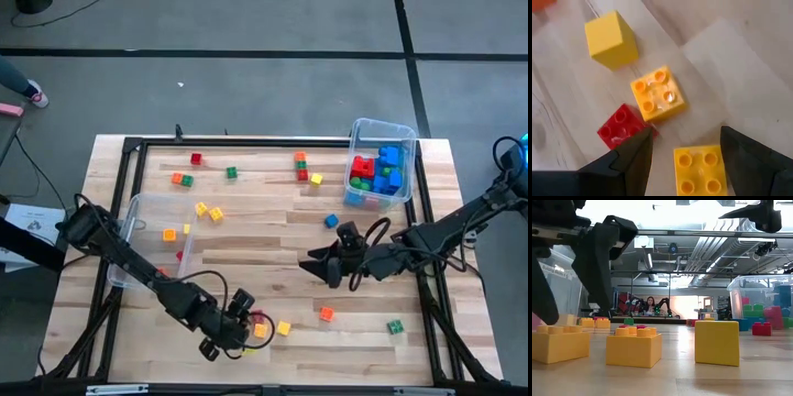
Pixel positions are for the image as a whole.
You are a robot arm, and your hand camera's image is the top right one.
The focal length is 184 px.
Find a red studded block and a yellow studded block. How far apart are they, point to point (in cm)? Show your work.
Red studded block: at (621, 127), depth ≈ 13.3 cm
Yellow studded block: at (699, 171), depth ≈ 11.5 cm
Gap across the image ≈ 6.0 cm
Depth gap = 13.3 - 11.5 = 1.8 cm
Straight-line distance = √(gap across the image² + depth gap²) = √(6.0² + 1.8²) = 6.3 cm
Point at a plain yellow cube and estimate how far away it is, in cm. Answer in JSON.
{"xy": [611, 38], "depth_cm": 13.8}
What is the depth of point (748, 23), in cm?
14.6
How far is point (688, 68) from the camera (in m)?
0.151
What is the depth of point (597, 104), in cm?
16.4
